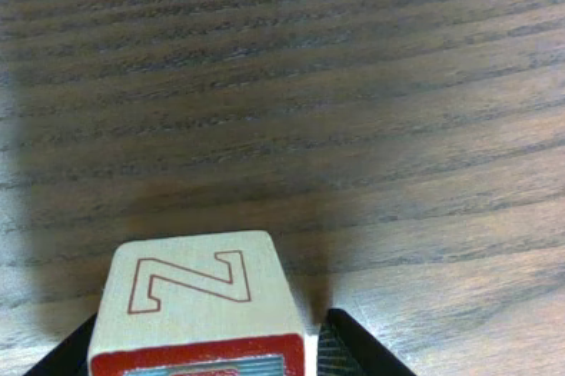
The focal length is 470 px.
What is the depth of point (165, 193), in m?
0.087
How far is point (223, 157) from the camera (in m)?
0.086
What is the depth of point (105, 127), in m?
0.083
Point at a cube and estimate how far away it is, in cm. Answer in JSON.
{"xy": [196, 340], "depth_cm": 6.3}
